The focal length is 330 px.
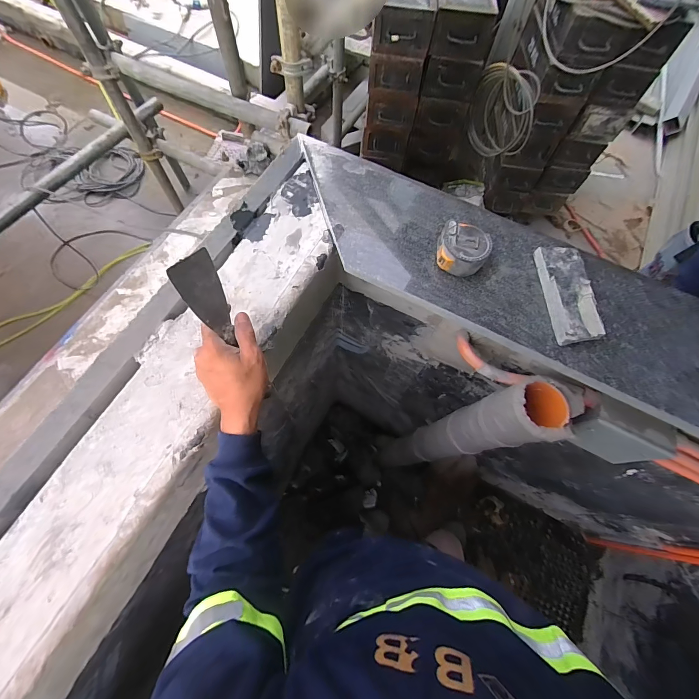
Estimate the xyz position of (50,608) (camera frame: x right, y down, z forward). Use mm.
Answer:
(-310, 268, 345)

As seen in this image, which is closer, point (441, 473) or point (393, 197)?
point (393, 197)

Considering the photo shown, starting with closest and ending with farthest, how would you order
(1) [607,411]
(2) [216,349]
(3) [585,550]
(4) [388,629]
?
(4) [388,629]
(2) [216,349]
(1) [607,411]
(3) [585,550]

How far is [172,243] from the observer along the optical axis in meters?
0.980

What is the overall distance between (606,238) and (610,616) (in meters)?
2.174

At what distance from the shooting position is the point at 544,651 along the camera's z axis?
11.80 inches

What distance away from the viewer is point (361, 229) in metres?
0.517

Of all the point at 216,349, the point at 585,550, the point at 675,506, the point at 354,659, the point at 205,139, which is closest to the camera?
the point at 354,659

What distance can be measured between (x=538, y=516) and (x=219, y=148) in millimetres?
2810

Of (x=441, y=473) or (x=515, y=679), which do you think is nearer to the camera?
(x=515, y=679)

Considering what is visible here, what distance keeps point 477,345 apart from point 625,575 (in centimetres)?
129.0

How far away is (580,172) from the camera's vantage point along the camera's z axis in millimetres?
1755

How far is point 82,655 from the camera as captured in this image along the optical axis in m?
0.390

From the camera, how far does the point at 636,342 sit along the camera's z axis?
465 mm

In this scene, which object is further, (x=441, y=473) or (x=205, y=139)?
(x=205, y=139)

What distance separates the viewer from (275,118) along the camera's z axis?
3.124 ft

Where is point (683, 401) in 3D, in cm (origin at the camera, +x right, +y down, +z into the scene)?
(43.3, 6.8, 43.3)

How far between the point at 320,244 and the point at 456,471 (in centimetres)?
116.1

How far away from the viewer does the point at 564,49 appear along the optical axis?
1.341m

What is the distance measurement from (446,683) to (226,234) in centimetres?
56.5

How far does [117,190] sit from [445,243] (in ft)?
8.165

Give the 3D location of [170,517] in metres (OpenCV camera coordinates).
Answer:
(-0.239, 0.225, 0.445)

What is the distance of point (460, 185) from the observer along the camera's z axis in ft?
6.621
